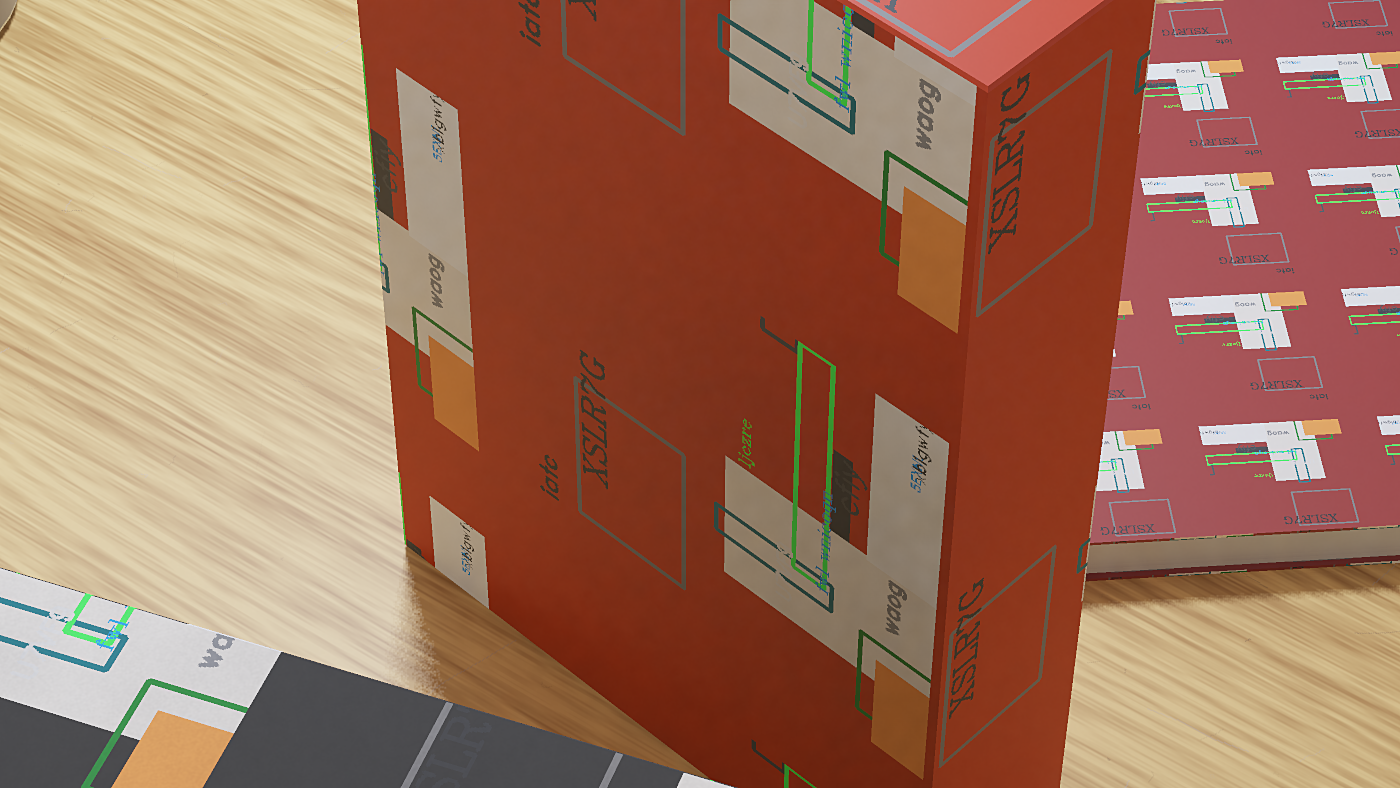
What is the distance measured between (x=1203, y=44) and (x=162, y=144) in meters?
0.32

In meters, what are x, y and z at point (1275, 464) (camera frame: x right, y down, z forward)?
(0.158, 0.019, 0.996)

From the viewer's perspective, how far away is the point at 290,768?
27.31 inches

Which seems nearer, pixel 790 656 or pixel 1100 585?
pixel 790 656

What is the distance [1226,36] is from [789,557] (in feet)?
1.11

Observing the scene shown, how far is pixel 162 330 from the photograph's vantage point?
1052 mm

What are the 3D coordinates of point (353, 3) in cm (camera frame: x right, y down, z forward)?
(-11.0, -12.4, 115.2)

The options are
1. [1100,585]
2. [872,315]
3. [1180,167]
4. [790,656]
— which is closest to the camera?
[872,315]

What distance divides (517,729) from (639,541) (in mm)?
201

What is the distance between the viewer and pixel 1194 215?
1063 mm

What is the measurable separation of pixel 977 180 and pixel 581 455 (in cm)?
20.5

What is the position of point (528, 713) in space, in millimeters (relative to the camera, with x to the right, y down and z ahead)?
(-45, 84, 956)

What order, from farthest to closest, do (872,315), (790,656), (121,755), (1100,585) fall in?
(1100,585)
(790,656)
(872,315)
(121,755)

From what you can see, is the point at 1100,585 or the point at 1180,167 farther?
the point at 1180,167

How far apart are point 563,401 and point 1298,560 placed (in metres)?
0.23

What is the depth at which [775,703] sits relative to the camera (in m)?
0.89

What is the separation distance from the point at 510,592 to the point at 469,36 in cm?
19.4

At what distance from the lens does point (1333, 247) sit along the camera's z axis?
41.49 inches

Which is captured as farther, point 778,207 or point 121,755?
point 778,207

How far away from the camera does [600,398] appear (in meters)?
0.87

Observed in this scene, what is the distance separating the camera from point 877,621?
837mm

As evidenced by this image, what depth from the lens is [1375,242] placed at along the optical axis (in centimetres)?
105.5

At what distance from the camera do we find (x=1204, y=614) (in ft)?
3.21
